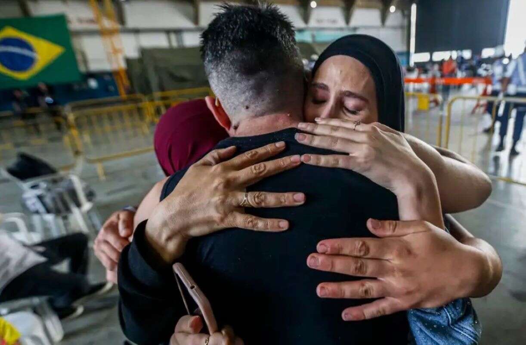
What's the camera's distance to the pink phone case at pixel (196, 296)?

16.4in

